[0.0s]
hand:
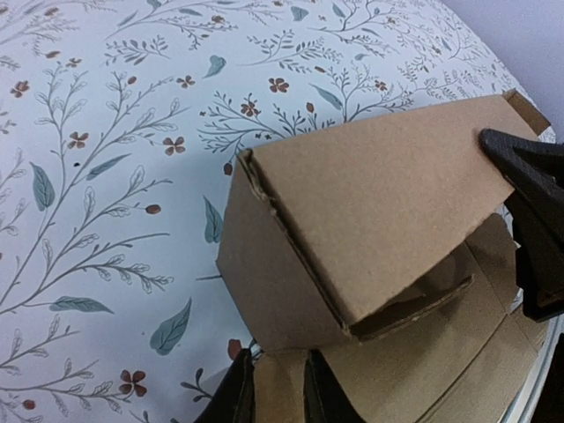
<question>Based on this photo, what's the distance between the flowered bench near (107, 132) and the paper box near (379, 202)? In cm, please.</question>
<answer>16.3 cm.</answer>
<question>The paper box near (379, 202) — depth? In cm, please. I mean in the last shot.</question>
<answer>7.5 cm.</answer>
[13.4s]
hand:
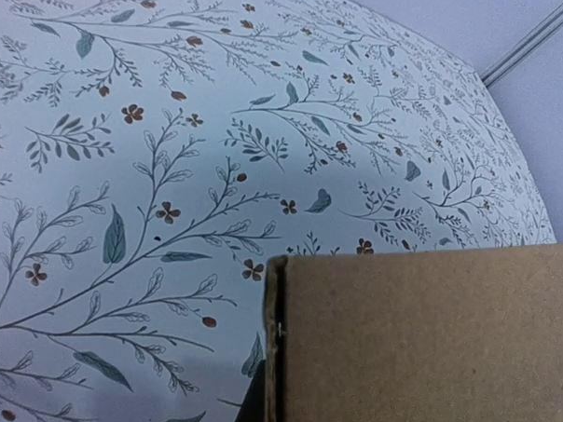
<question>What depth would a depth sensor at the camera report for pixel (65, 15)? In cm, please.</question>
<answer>20.6 cm.</answer>
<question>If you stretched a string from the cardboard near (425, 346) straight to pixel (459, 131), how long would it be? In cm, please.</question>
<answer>45.4 cm.</answer>
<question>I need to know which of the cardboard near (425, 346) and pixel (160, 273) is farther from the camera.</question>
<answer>Pixel (160, 273).</answer>
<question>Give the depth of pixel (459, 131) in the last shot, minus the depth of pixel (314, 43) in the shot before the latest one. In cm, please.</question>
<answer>16.1 cm.</answer>
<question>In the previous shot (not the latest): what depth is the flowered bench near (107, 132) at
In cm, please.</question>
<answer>16.0 cm.</answer>
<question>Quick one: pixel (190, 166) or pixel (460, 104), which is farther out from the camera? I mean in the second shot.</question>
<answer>Pixel (460, 104).</answer>
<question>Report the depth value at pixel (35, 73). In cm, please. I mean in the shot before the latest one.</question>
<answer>15.8 cm.</answer>
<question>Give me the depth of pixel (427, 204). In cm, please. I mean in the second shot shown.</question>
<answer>29.7 cm.</answer>
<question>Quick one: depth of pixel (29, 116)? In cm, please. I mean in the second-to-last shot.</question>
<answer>14.6 cm.</answer>
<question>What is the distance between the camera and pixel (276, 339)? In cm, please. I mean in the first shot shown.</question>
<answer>11.0 cm.</answer>
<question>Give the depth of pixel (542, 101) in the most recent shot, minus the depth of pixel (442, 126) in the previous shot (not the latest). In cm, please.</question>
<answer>43.2 cm.</answer>
